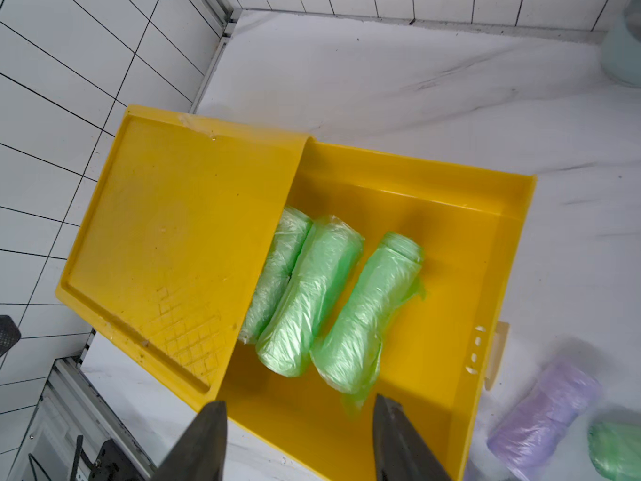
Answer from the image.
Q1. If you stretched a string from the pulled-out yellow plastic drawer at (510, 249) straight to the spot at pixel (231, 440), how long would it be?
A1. Approximately 0.410 m.

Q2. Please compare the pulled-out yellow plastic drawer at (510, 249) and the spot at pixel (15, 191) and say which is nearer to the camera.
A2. It looks like the pulled-out yellow plastic drawer at (510, 249) is nearer.

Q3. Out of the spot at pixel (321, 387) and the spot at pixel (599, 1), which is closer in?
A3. The spot at pixel (321, 387).

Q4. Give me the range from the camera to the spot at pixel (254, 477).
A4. The spot at pixel (254, 477) sits about 0.399 m away.

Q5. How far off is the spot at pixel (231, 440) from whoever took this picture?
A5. 0.420 m or so.

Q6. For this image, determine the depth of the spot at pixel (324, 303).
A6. 0.225 m or so.

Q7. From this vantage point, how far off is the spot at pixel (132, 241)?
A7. That's 0.258 m.

